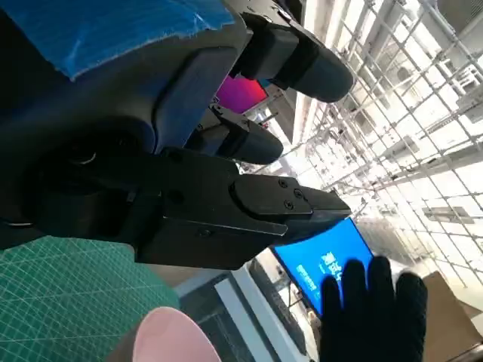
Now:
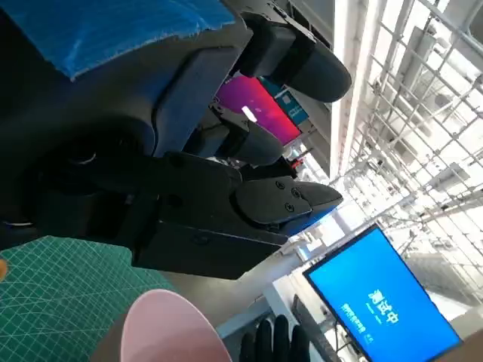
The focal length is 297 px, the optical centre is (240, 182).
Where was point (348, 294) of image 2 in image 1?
[303, 256]
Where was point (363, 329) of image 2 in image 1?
[314, 287]
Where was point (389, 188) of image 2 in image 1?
[347, 157]
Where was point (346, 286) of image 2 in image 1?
[302, 248]
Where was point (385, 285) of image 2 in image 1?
[337, 248]
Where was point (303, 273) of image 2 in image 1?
hidden
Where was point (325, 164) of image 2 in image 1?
[288, 130]
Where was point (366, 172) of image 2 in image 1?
[327, 140]
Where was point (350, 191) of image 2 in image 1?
[311, 158]
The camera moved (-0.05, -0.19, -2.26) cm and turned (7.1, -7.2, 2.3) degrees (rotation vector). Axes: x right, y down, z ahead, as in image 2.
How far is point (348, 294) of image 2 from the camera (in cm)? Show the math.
In image 1: (303, 256)
Lens distortion: small
Without the rotation = (303, 256) rotated by (-7.1, 7.2, -2.3) degrees = (351, 297)
Parallax in x = 351 − 348 = 3 px, too small to triangulate
Depth by eye ≈ 109.9 cm
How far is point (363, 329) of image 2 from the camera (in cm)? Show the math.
In image 1: (314, 287)
Lens distortion: small
Without the rotation = (314, 287) rotated by (-7.1, 7.2, -2.3) degrees = (366, 332)
Parallax in x = 366 − 363 = 3 px, too small to triangulate
Depth by eye ≈ 107.3 cm
